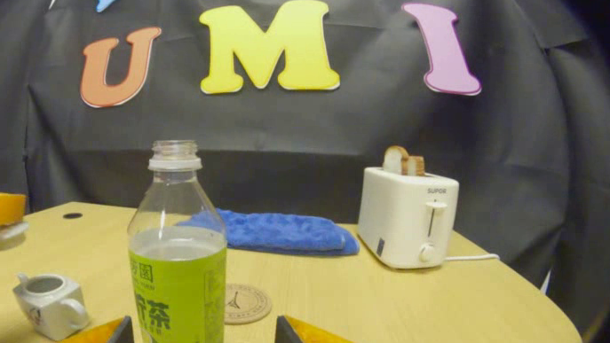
> What's the z-distance of the teapot near <49, 304> from the camera, in mm? Answer in JSON.
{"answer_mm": 144}
> Distance of the lid near <4, 233> from the lens, in mm? Answer in JSON.
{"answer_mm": 115}
> Find out if the bottle near <178, 269> is farther than 200 millimetres from the camera
Answer in JSON.
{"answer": false}
> What's the camera's distance to the spot at pixel <233, 11>, in mm? Answer in JSON.
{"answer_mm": 690}
> What is the distance between the spot at pixel <277, 198> and the spot at pixel <399, 309>, measured point to point, in mm? Answer in JSON.
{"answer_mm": 447}
> From the camera's viewpoint, is the spot at pixel <91, 307> closer in than the spot at pixel <239, 233>? Answer in JSON.
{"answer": true}
